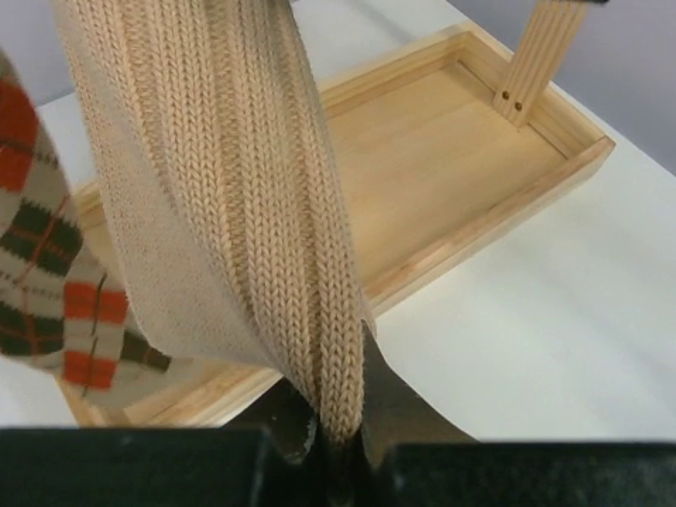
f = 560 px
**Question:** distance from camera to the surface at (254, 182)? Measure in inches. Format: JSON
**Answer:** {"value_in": 3.3}

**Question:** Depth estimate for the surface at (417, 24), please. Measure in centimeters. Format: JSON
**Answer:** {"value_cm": 74.2}

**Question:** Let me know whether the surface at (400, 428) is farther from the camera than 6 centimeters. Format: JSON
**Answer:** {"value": true}

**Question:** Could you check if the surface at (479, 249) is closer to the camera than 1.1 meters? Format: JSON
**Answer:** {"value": true}

